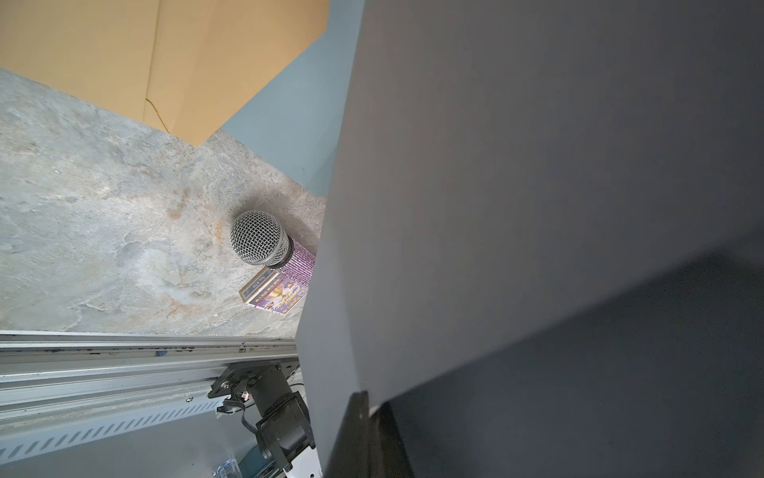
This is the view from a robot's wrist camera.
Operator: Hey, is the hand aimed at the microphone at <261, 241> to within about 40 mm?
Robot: No
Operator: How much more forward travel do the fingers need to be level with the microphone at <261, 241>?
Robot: 164 mm
